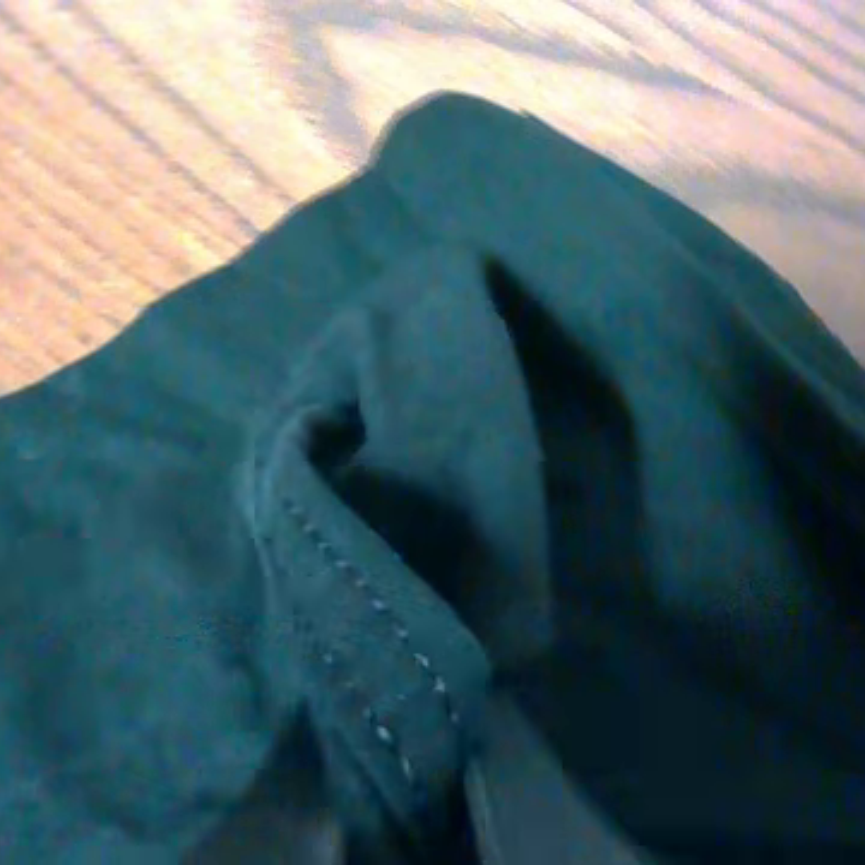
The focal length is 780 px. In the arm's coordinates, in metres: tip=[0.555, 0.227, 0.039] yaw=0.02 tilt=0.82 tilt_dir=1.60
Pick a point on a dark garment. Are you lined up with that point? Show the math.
Dark garment: at (49, 649)
Going straight down, the gripper lands at: (405, 726)
Offset right in the image ≈ -0.064 m
Offset up in the image ≈ 0.012 m
Image right, in the arm's axes = (cos(yaw), sin(yaw)) = (cos(0.02), sin(0.02)) = (1.000, 0.020)
Image up, in the arm's axes = (-sin(yaw), cos(yaw)) = (-0.020, 1.000)
Move = offset right × image right + offset up × image up = -0.064 × (1.000, 0.020) + 0.012 × (-0.020, 1.000) = (-0.064, 0.011) m
Target = tip + move = (0.555, 0.227) + (-0.064, 0.011) = (0.491, 0.238) m
Distance to move = √((-0.064)² + 0.011²) = 0.065 m
Lined up (within 0.02 m)? 0.065 ≥ 0.02, so no
